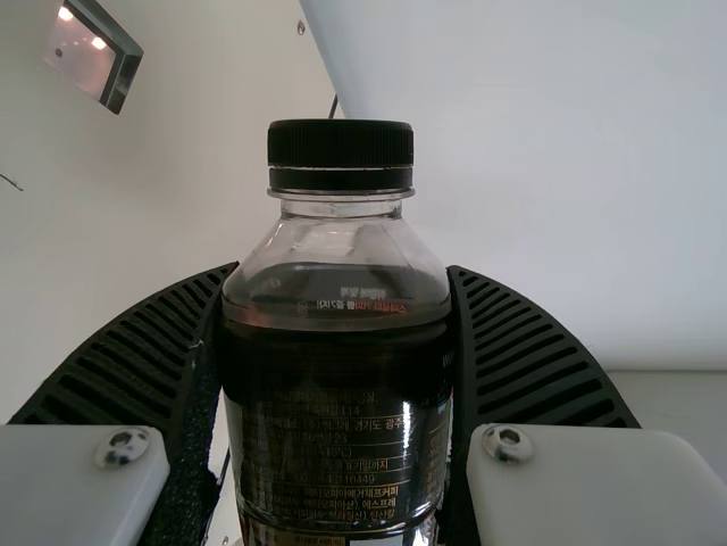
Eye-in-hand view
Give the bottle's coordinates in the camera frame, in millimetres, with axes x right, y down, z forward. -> (-6, 16, 92)
